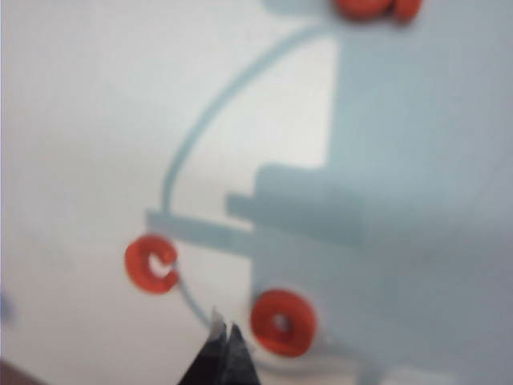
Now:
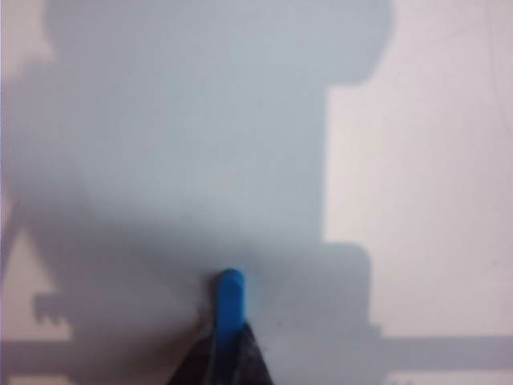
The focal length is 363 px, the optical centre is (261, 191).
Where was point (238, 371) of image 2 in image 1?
on the gripper
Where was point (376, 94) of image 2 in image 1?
out of view
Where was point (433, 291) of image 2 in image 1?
out of view
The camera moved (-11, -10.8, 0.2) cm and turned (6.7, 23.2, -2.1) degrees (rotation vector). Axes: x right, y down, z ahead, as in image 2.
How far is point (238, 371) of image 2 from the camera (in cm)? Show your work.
Match in image 1: it moves with the camera, so can't triangulate
Estimated depth ≈ 7.9 cm
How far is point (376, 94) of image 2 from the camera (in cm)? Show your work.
Match in image 1: out of view, so can't triangulate
Estimated depth ≈ 7.7 cm
